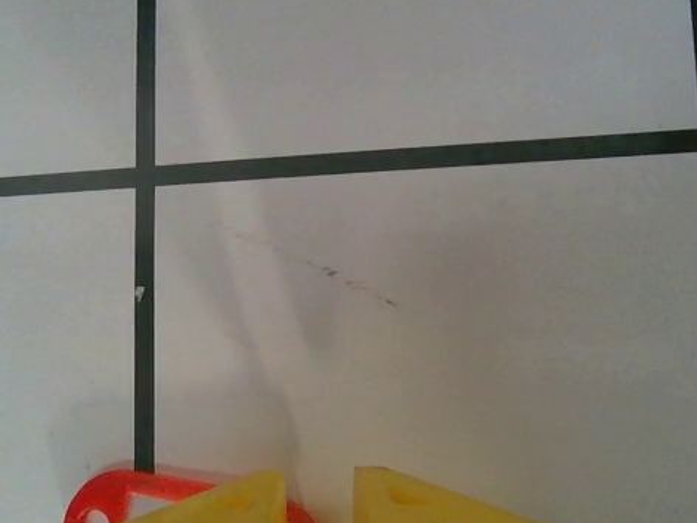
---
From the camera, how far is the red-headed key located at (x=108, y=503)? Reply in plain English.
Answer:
The depth at the red-headed key located at (x=108, y=503) is 10.1 cm.
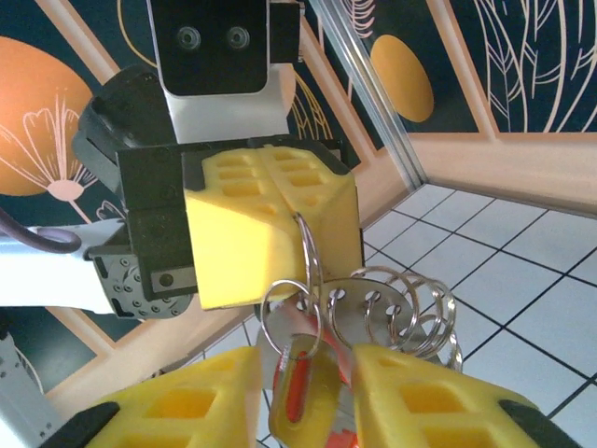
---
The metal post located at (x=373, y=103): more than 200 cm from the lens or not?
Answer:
no
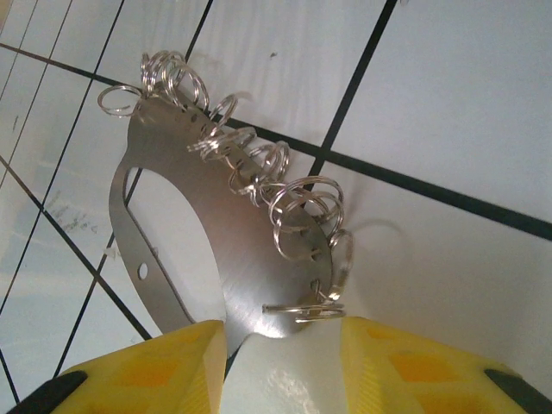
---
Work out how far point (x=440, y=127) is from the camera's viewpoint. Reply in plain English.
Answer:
From where the picture was taken, point (x=440, y=127) is about 9.5 cm away.
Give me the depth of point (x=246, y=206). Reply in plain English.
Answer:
Point (x=246, y=206) lies at roughly 12.8 cm from the camera.
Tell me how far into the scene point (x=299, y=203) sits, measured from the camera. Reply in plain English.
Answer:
Looking through the camera, point (x=299, y=203) is about 11.5 cm away.
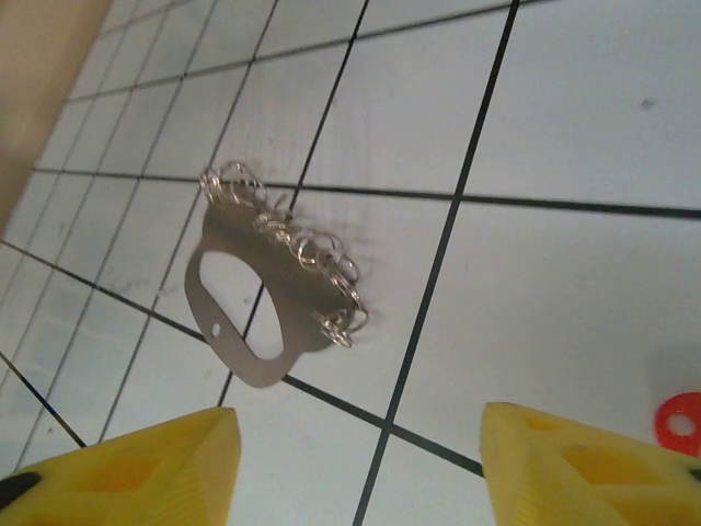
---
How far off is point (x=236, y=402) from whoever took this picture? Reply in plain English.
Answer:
In this image, the depth of point (x=236, y=402) is roughly 22.3 cm.
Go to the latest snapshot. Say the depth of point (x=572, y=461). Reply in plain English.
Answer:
From where the picture was taken, point (x=572, y=461) is about 6.9 cm away.
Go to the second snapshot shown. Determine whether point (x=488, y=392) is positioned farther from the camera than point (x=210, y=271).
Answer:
no
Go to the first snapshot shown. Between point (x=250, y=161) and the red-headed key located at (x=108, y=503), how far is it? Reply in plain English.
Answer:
A string stretched from the red-headed key located at (x=108, y=503) to point (x=250, y=161) would measure 6.7 cm.
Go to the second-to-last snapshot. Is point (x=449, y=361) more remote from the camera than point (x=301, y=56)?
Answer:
no
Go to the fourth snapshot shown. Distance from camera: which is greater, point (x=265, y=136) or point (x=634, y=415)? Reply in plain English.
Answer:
In terms of distance to the camera, between point (x=265, y=136) and point (x=634, y=415) the larger belongs to point (x=265, y=136).
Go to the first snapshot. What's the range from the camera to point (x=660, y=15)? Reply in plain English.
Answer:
The camera sees point (x=660, y=15) at a depth of 10.5 cm.
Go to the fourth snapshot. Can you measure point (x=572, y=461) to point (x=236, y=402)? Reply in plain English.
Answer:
Measured point to point, point (x=572, y=461) and point (x=236, y=402) are 18.5 cm apart.
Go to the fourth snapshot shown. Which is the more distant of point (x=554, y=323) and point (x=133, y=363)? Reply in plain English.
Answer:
Comparing point (x=133, y=363) and point (x=554, y=323), the more distant object is point (x=133, y=363).
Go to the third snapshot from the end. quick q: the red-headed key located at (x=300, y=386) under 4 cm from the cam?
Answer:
no
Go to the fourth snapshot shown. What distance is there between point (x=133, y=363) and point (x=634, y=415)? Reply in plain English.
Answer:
The distance separating point (x=133, y=363) and point (x=634, y=415) is roughly 28.4 cm.
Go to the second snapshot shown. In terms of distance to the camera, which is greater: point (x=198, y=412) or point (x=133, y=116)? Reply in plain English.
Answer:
Ranking point (x=198, y=412) and point (x=133, y=116) by depth, the farther comes out as point (x=133, y=116).
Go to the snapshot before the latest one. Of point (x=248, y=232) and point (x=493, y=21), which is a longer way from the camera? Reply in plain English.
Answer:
Depth comparison of point (x=248, y=232) and point (x=493, y=21): the farther is point (x=248, y=232).
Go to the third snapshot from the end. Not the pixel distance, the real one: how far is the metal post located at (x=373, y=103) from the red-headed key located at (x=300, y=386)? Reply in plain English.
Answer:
From the metal post located at (x=373, y=103) to the red-headed key located at (x=300, y=386) it is 77.6 cm.
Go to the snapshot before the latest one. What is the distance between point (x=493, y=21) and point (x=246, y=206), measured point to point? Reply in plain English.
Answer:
distance from point (x=493, y=21) to point (x=246, y=206) is roughly 9.4 cm
